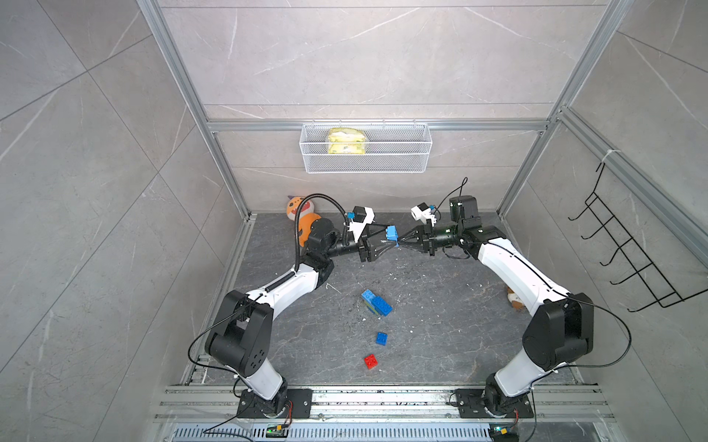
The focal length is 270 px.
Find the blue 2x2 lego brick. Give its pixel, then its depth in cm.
(381, 339), 85.0 cm
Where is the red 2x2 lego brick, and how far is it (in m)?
(371, 361), 0.812 m
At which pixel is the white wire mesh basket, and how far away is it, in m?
(340, 148), 0.883 m
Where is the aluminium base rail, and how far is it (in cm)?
(174, 403), 77.1 cm
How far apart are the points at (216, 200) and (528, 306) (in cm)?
106.1
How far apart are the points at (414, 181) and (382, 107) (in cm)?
35.1
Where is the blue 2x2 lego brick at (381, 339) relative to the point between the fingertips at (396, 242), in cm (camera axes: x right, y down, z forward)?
-3.2, 30.9, 10.0
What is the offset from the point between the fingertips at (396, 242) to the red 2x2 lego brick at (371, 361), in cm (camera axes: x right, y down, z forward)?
-6.7, 36.2, 6.2
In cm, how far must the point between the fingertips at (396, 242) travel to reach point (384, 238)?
5.9
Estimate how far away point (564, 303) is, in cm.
47.5
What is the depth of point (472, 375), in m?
0.803
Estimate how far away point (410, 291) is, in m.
0.979
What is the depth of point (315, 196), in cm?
62.4
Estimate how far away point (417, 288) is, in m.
0.991
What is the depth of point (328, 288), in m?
0.991
